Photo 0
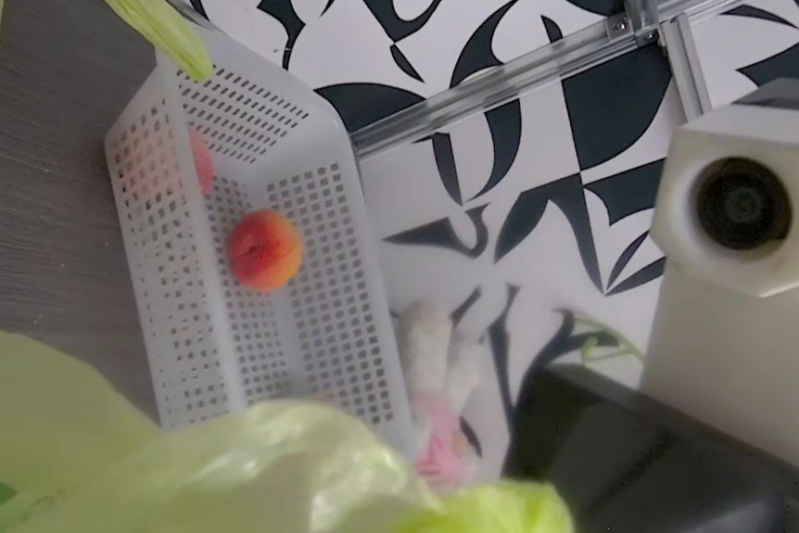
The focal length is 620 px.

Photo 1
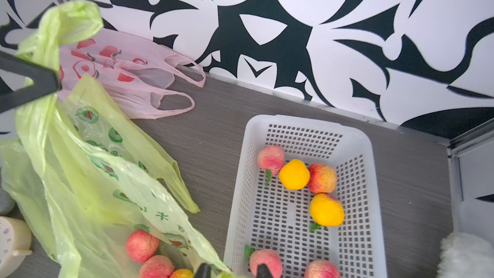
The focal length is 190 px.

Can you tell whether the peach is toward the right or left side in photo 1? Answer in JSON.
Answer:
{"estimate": "right"}
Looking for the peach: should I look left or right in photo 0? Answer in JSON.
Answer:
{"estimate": "left"}
